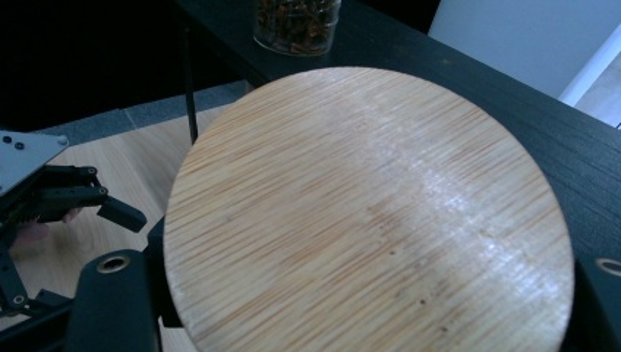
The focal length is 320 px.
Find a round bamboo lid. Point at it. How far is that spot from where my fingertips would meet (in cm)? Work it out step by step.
Where the fingertips would meet: at (334, 194), depth ≈ 11.2 cm
Round bamboo lid: at (366, 213), depth ≈ 6.8 cm
Ahead = object depth - fingertip depth = 6.8 - 11.2 = -4.4 cm
Right of the fingertips ≈ 0.3 cm
Down from the fingertips ≈ 0.2 cm
Distance = √(ahead² + right² + down²) = √((-4.4)² + 0.3² + 0.2²) = 4.4 cm
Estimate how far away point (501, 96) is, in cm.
24.1
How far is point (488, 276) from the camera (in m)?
0.06
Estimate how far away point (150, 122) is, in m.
1.42
